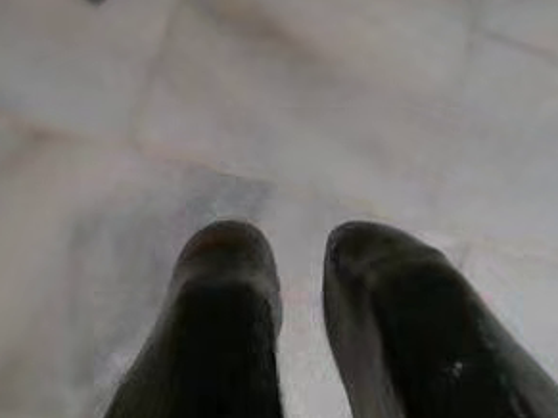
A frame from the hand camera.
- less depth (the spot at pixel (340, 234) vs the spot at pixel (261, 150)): the spot at pixel (340, 234)
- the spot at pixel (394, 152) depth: 0.73m
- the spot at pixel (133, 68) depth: 0.76m
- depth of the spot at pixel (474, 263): 0.70m
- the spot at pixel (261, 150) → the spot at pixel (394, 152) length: 0.12m
